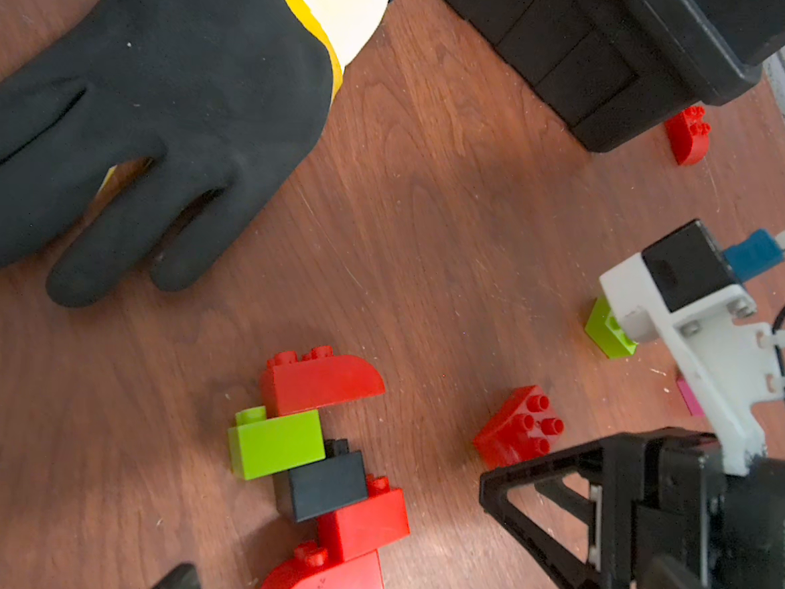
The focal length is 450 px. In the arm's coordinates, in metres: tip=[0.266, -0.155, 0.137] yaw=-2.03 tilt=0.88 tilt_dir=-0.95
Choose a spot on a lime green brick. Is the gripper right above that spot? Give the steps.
Lime green brick: at (274, 445)
Going straight down, the gripper lands at: (306, 519)
Offset right in the picture ≈ -0.015 m
Offset up in the picture ≈ 0.026 m
Picture right, in the arm's axes = (cos(yaw), sin(yaw)) = (cos(-2.03), sin(-2.03)) = (-0.443, -0.896)
Picture up, in the arm's axes = (-sin(yaw), cos(yaw)) = (0.896, -0.443)
Move = offset right × picture right + offset up × picture up = -0.015 × (-0.443, -0.896) + 0.026 × (0.896, -0.443) = (0.030, 0.002) m
Target = tip + move = (0.266, -0.155) + (0.030, 0.002) = (0.296, -0.153) m
Distance to move = √(0.030² + 0.002²) = 0.030 m
Lined up (within 0.02 m)? 0.030 ≥ 0.02, so no
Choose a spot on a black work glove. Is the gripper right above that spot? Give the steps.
Black work glove: at (193, 76)
Going straight down, the gripper lands at: (306, 519)
Offset right in the picture ≈ -0.061 m
Offset up in the picture ≈ 0.180 m
Picture right, in the arm's axes = (cos(yaw), sin(yaw)) = (cos(-2.03), sin(-2.03)) = (-0.443, -0.896)
Picture up, in the arm's axes = (-sin(yaw), cos(yaw)) = (0.896, -0.443)
Move = offset right × picture right + offset up × picture up = -0.061 × (-0.443, -0.896) + 0.180 × (0.896, -0.443) = (0.188, -0.025) m
Target = tip + move = (0.266, -0.155) + (0.188, -0.025) = (0.454, -0.180) m
Distance to move = √(0.188² + (-0.025)²) = 0.190 m
Lined up (within 0.02 m)? 0.190 ≥ 0.02, so no
